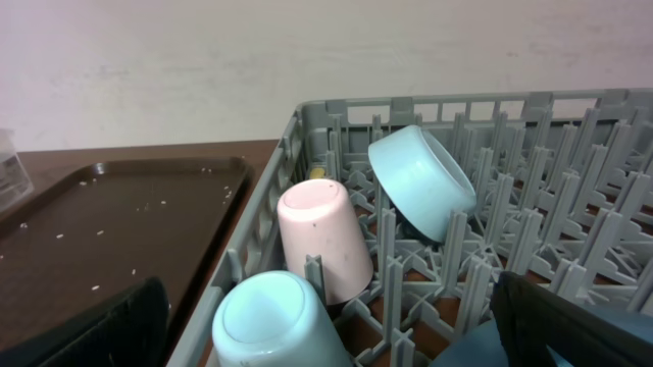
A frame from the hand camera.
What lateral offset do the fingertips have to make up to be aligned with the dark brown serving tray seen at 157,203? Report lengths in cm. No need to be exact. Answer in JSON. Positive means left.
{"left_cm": 23}
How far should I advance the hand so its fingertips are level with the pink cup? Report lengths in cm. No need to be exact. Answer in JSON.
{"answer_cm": 13}
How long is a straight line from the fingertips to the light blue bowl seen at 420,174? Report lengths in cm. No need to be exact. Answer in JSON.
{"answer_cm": 20}
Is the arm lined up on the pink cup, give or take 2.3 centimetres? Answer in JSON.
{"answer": false}
